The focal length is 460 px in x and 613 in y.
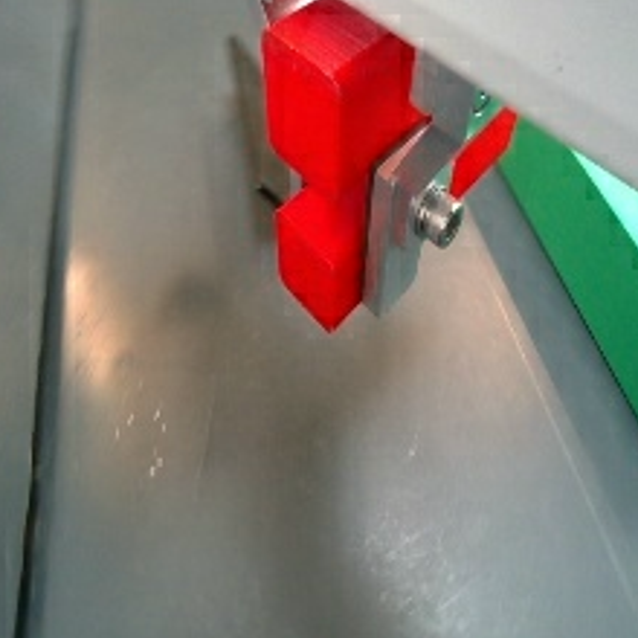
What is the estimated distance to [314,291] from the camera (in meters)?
0.130

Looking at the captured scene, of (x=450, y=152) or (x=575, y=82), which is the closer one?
(x=575, y=82)

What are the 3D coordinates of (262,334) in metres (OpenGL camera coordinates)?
(-0.031, -0.007, -0.248)

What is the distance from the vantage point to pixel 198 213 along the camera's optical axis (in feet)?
0.951

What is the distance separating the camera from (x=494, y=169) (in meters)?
0.319

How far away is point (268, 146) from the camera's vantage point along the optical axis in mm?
278

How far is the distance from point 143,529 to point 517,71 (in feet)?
0.640

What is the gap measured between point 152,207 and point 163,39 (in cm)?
15.2

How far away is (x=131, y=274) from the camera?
0.871ft

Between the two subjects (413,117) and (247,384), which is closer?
(413,117)

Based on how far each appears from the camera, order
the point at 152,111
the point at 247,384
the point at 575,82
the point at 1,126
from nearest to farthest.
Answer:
the point at 575,82 < the point at 247,384 < the point at 1,126 < the point at 152,111

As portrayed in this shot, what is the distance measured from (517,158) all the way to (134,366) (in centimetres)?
25.4

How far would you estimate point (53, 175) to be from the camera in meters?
0.286

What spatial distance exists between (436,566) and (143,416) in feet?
0.487

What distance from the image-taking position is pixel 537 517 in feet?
0.677

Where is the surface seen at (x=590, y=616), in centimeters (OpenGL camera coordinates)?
(11.5, -9.5, -18.7)

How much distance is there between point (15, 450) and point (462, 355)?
219 millimetres

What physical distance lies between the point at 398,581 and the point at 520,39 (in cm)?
17.0

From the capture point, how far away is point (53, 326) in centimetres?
24.7

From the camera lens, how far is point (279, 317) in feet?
0.835

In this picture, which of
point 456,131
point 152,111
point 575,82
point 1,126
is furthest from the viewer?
point 152,111

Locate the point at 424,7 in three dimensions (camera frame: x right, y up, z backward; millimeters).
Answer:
(17, 38, -75)

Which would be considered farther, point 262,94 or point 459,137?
point 262,94
